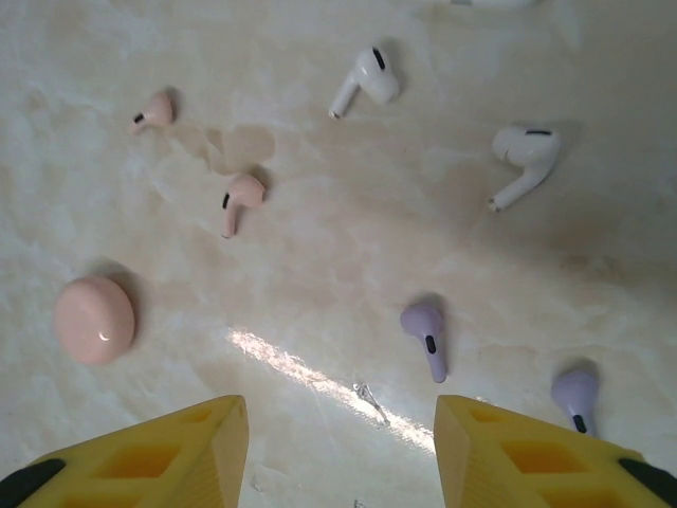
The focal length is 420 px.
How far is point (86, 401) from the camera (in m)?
0.249
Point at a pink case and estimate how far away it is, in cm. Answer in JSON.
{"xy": [94, 319], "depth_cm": 22.0}
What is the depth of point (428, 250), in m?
0.173
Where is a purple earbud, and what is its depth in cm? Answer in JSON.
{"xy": [428, 337], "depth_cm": 16.3}
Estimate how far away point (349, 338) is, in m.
0.188
